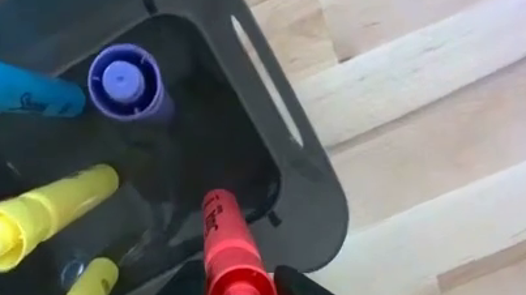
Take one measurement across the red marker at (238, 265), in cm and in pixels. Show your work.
Physical size ≈ 1.5 cm
Endpoints: (205, 268), (263, 264)
Size in pixels = √((263 − 205)² + (268 − 264)²) = 58 px
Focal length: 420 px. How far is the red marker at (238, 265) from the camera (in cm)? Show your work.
Distance from the camera = focal length × physical size ÷ size in pixels = 420 × 1.5 ÷ 58 = 10.9 cm
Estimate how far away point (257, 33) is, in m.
0.144
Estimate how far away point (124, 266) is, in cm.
24.3
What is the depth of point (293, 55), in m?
0.220
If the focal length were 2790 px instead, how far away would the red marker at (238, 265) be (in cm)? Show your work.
Distance from the camera = focal length × physical size ÷ size in pixels = 2790 × 1.5 ÷ 58 = 72.2 cm
